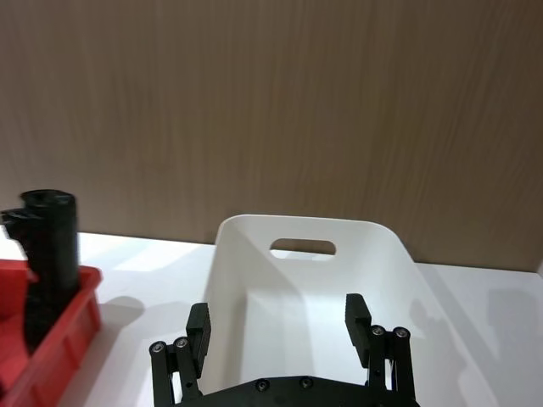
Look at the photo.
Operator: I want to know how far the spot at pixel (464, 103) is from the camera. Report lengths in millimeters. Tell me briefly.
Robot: The z-distance from the camera to the spot at pixel (464, 103) is 407 millimeters.
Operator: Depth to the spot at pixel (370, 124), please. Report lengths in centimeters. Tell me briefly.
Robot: The spot at pixel (370, 124) has a depth from the camera of 42.6 centimeters.
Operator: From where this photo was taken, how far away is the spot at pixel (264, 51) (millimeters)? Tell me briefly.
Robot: The distance between the lens and the spot at pixel (264, 51) is 392 millimeters.
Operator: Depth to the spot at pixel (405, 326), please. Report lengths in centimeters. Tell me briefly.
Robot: The camera is separated from the spot at pixel (405, 326) by 32.8 centimeters.
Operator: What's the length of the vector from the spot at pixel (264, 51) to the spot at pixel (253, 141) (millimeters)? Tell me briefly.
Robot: Going straight from the spot at pixel (264, 51) to the spot at pixel (253, 141) covers 112 millimeters.
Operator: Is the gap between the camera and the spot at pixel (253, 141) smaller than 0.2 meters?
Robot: nope
